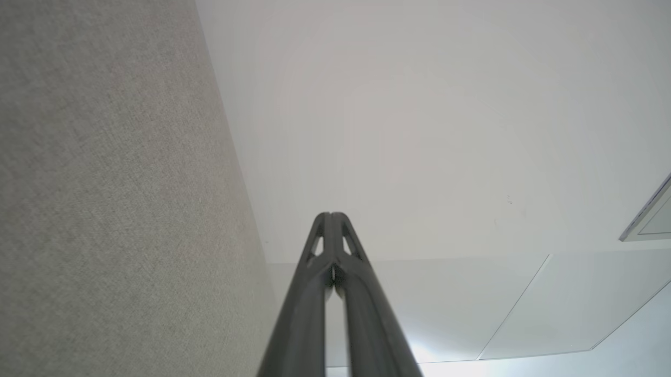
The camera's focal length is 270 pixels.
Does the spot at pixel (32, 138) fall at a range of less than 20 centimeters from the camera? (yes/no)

Yes.

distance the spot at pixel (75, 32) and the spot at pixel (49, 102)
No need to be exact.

Just about 5 centimeters.

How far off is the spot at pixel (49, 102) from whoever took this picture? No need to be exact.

Somewhere near 12 centimeters.

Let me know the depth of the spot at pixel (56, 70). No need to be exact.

It's 13 centimeters away.

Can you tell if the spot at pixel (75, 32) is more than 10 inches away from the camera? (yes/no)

No.

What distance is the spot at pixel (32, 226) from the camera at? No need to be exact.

12 centimeters or so.

